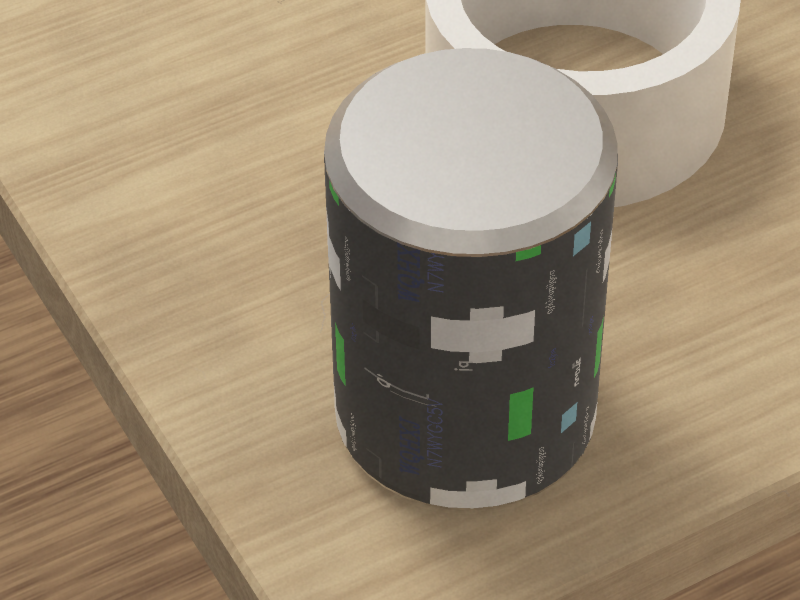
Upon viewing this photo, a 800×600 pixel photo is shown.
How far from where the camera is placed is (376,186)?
58.1 cm

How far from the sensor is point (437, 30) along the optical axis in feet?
2.345

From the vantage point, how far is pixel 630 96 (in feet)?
2.282

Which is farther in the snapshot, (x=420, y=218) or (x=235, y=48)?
(x=235, y=48)

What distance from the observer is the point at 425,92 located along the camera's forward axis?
1.980 ft

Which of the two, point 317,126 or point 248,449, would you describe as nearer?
point 248,449

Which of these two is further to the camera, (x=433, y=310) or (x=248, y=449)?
(x=248, y=449)

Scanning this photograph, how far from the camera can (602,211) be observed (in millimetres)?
587

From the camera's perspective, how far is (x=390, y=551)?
2.107ft

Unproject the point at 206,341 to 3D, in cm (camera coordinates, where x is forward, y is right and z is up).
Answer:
(69.4, -5.7, -1.2)

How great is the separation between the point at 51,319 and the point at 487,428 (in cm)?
137.5

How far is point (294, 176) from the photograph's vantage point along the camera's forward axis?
0.740m

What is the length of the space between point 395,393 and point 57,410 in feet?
4.286

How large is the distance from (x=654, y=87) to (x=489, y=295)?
14.0 centimetres

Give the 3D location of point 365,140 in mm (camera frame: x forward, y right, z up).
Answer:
(592, -9, 40)

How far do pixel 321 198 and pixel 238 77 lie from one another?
62mm

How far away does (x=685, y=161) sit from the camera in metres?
0.730
